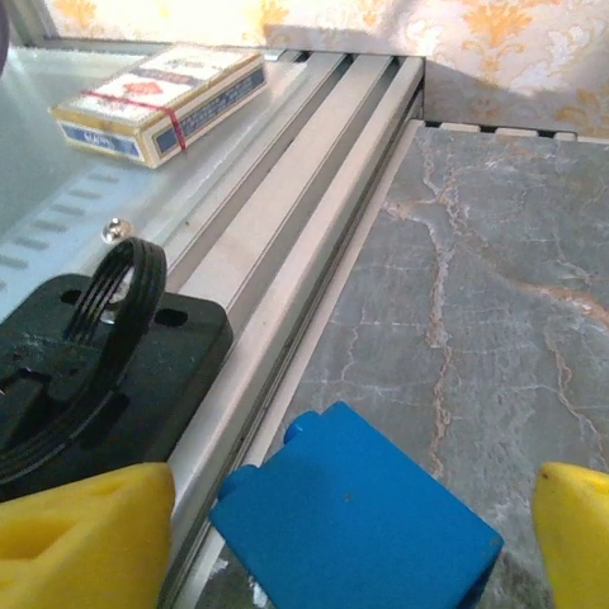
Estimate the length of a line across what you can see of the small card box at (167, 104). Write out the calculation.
Real span ≈ 9.8 cm
Endpoints: (82, 148), (262, 56)
Span in the image = √((262 - 82)² + (148 - 56)²) = 202 px
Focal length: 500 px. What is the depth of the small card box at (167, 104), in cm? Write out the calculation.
Distance = focal length × real span / span in the image = 500 × 9.8 / 202 = 24.3 cm
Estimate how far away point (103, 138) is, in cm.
21.7
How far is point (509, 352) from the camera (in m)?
0.141
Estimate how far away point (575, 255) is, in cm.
16.6
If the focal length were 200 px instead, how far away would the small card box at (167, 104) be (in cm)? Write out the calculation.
Distance = focal length × real span / span in the image = 200 × 9.8 / 202 = 9.7 cm
